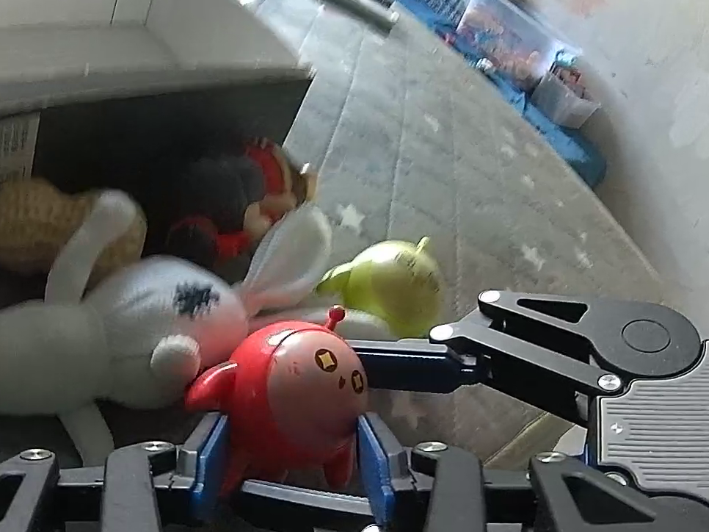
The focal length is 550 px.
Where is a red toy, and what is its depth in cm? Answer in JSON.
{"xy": [291, 390], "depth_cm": 15.2}
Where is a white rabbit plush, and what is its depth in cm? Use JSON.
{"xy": [133, 340], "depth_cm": 16.6}
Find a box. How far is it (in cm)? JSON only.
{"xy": [520, 45], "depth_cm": 169.2}
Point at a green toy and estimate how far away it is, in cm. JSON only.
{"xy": [393, 281], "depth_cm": 23.4}
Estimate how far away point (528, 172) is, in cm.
49.5
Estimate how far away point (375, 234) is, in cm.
32.4
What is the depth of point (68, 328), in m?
0.162
